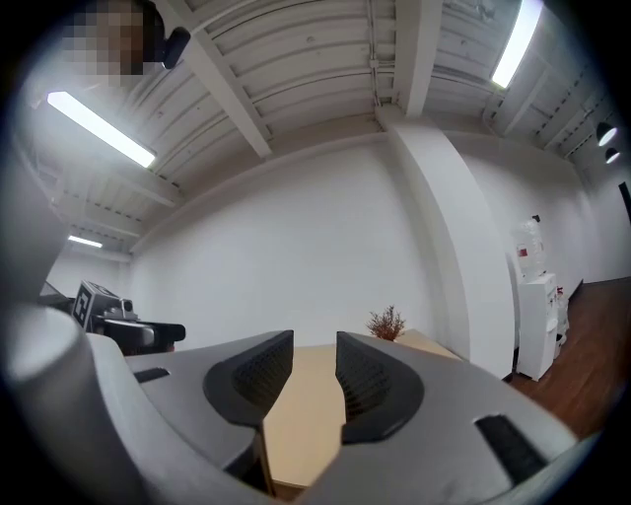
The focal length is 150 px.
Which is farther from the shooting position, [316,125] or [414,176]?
[316,125]

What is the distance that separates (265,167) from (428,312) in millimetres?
2108

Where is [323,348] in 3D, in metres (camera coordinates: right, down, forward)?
(0.059, 0.764, 1.042)

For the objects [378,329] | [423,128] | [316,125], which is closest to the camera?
[378,329]

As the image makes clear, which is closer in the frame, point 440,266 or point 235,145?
point 440,266

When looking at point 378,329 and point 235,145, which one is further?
point 235,145

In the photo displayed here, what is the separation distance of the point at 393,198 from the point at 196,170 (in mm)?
2399

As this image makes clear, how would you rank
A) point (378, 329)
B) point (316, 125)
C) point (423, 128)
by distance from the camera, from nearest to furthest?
point (378, 329) → point (423, 128) → point (316, 125)

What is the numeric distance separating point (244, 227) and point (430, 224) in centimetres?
175.3

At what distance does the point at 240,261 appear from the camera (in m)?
1.403

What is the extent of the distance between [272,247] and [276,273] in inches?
9.92

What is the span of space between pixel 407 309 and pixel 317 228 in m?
1.020

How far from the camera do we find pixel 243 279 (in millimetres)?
1365

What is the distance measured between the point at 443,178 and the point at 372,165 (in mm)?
672

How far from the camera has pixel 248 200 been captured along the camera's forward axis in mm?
1514

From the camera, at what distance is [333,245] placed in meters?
1.254

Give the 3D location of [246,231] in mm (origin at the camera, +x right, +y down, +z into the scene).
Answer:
(-716, -204, 1448)

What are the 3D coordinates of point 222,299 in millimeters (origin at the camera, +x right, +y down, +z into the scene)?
(-989, 509, 1376)

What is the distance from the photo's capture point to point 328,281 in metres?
1.209

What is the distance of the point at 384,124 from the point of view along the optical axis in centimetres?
123.1

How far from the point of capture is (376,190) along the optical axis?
1.264 metres

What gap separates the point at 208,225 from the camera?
1583mm

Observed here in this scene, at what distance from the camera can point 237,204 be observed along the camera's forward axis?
1.539m
